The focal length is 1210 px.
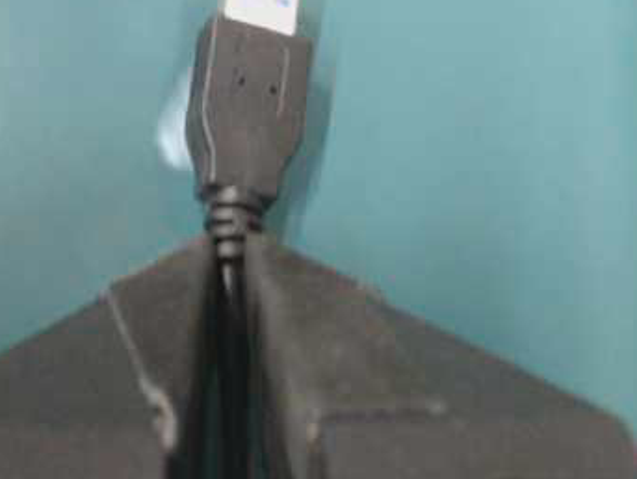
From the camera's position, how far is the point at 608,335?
17.1cm

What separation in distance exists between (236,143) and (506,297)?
0.141ft

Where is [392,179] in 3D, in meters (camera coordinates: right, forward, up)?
(0.010, 0.171, 0.008)

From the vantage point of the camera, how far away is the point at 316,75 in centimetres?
17.4

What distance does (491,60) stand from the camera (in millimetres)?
183

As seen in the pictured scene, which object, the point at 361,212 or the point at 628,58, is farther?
the point at 628,58

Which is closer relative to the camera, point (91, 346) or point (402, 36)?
point (91, 346)

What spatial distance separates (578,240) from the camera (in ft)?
0.578

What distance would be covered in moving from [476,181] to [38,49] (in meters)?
0.064

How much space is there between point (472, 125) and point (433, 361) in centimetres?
8.7

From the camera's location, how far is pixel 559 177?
179mm

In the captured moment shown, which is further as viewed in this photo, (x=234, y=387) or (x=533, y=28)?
(x=533, y=28)

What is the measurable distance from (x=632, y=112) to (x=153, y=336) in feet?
0.350

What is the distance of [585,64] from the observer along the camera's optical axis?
0.188 m

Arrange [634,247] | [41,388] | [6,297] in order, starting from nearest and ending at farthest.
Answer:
[41,388]
[6,297]
[634,247]

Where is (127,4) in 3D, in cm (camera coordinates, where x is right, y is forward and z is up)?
(-2.7, 16.9, 3.3)

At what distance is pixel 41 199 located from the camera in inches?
6.08

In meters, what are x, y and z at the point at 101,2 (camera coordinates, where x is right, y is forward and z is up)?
(-0.030, 0.168, 0.033)

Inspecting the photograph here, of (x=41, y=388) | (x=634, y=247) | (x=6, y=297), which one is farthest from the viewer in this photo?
(x=634, y=247)

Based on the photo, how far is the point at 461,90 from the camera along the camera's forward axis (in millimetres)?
180

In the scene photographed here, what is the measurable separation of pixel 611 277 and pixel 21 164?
84 millimetres

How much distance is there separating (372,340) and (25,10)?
86 mm

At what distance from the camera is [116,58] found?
0.542 ft
